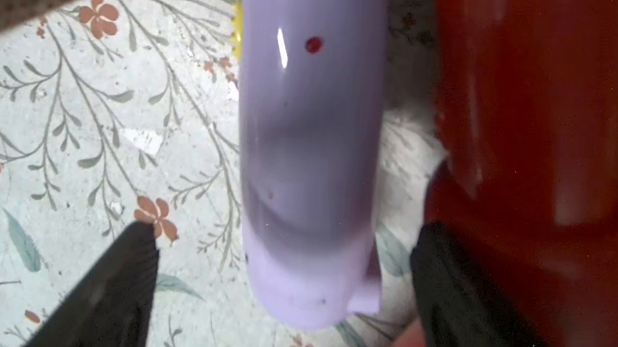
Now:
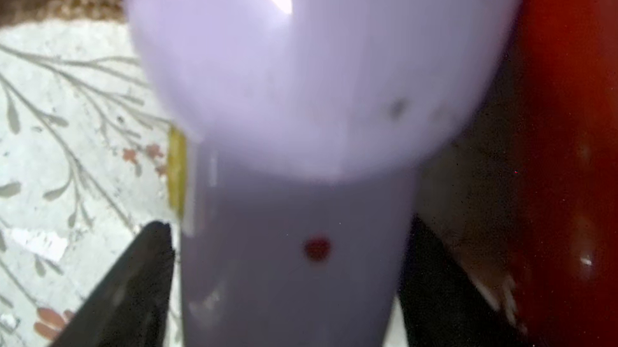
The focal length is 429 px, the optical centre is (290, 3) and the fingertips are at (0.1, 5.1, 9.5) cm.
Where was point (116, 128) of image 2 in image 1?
[200, 45]
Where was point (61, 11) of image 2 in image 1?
out of view
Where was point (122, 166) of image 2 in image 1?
[203, 75]
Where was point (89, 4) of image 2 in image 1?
out of view
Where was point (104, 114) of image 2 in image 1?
[192, 35]
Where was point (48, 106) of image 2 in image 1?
[156, 30]
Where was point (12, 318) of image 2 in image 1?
[119, 206]
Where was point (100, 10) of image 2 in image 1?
out of view
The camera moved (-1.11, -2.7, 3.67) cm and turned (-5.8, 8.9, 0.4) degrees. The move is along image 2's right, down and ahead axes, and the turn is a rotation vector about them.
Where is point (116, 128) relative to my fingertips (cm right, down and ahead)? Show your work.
In image 1: (200, 45)
Lens distortion: small
Corrected for the turn = (200, 45) rotated by (5.8, -8.9, -0.4) degrees = (128, 3)
Parallax in y = 3 − 128 = -125 px
Pixels from centre = 3 − 3 = 0 px
Depth = (focal length × move down − pixels from centre × move ahead) ÷ parallax = (429 × (-2.7) − 0 × 3.67) ÷ (-125) = (-1158.3 − 0) ÷ (-125) = -1158.3 ÷ (-125) = 9.3 cm
Right of the camera ≈ -3.8 cm
Down from the camera ≈ 2.5 cm
From the fingertips = (right, down, depth) − fingertips = (-3.8, 2.5, 9.3) − (0.1, 5.1, 9.5) = (-3.9, -2.6, -0.2) cm
Would closing now pinch that exact spot? no
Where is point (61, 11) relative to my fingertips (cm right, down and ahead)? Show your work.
In image 1: out of view, so can't triangulate
Depth by eye ≈ 8.2 cm
Right of the camera = (x − centre x) × depth ÷ focal length = (61 − 290) × 8.2 ÷ 429 = -4.4 cm
Down from the camera = (y − centre y) × depth ÷ focal length = (11 − 3) × 8.2 ÷ 429 = 0.2 cm
From the fingertips = (right, down, depth) − fingertips = (-4.4, 0.2, 8.2) − (0.1, 5.1, 9.5) = (-4.5, -4.9, -1.3) cm
Would closing now pinch that exact spot? no
